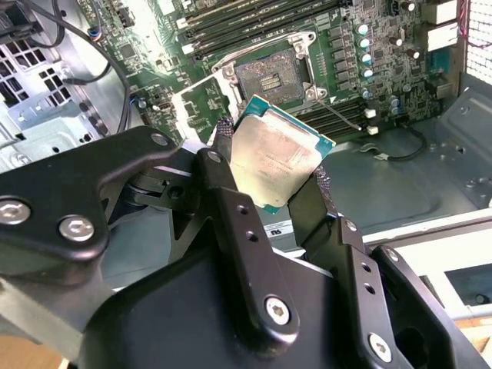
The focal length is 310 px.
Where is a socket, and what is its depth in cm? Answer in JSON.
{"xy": [270, 77], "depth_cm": 30.0}
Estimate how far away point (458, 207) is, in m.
0.225
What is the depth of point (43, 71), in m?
0.295
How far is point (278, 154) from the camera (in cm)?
14.2
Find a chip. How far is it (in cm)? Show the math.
Pixel: (280, 157)
Endpoints: (232, 134), (306, 180)
Size in pixels = sqrt((306 - 232)^2 + (180 - 134)^2) = 87 px
Actual size ≈ 4.3 cm
Distance = focal length * actual size / size in pixels = 310 * 4.3 / 87 = 15.3 cm
